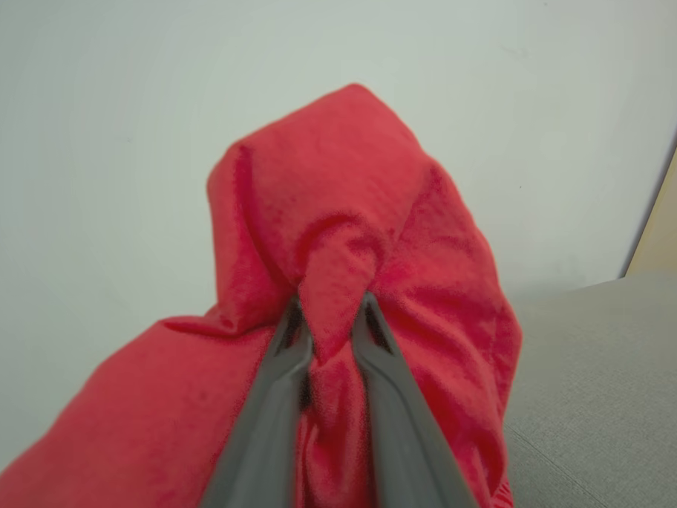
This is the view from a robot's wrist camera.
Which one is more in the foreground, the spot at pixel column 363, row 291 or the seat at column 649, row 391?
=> spot at pixel column 363, row 291
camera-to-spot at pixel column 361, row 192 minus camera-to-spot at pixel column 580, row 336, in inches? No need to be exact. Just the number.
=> -21
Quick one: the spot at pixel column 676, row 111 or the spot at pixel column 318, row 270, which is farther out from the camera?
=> spot at pixel column 676, row 111
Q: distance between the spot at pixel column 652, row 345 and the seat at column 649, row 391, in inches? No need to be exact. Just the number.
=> 6
